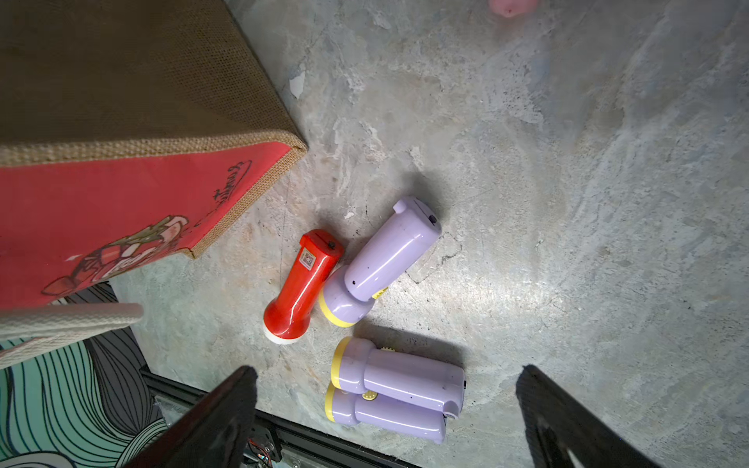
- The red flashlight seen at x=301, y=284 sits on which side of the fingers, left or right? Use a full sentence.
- Relative to the gripper, the red flashlight seen at x=301, y=284 is on the left.
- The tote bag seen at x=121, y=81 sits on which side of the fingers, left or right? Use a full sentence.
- Relative to the gripper, the tote bag seen at x=121, y=81 is on the left.
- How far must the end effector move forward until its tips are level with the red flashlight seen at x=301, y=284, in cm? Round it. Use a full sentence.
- Projected onto the approach axis, the distance from the fingertips to the red flashlight seen at x=301, y=284 comes to 13 cm.
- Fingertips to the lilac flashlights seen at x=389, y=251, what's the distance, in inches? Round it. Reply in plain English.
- Straight-line range from the fingertips to the lilac flashlights seen at x=389, y=251: 4 in.
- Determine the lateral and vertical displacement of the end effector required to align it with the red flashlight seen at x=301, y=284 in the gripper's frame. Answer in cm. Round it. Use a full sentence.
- The in-plane displacement from the gripper axis to the red flashlight seen at x=301, y=284 amounts to 8 cm left and 6 cm down.
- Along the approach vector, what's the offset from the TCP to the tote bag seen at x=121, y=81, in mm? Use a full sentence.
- The remaining forward travel before the fingers are even with the tote bag seen at x=121, y=81 is 104 mm.
